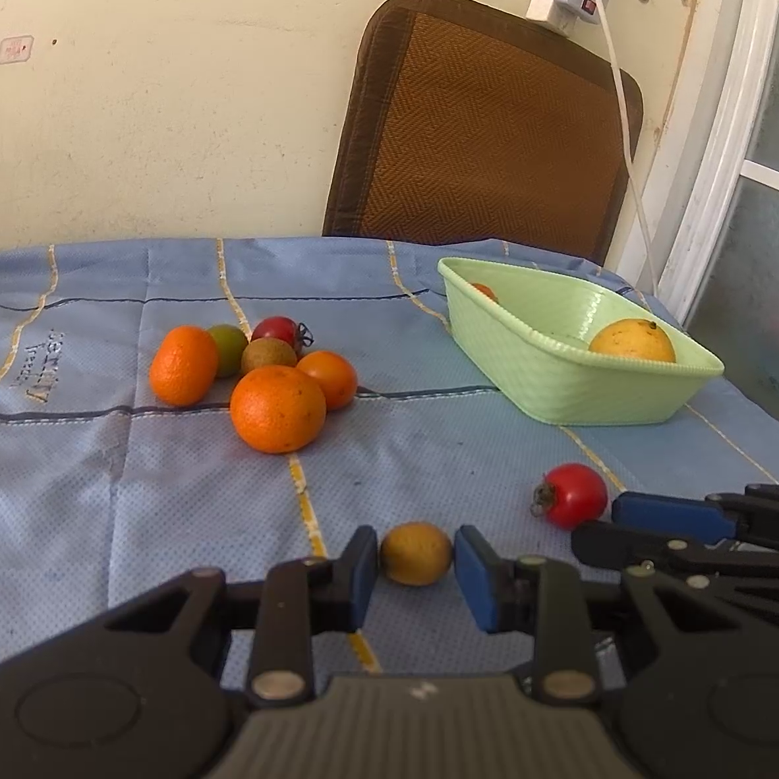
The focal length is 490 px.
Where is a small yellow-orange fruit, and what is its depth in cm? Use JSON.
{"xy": [416, 554], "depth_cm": 14.9}
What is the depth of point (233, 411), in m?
0.19
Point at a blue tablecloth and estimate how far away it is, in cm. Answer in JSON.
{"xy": [82, 486], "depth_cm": 15.5}
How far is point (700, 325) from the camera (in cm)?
57.1
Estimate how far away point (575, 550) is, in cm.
18.6
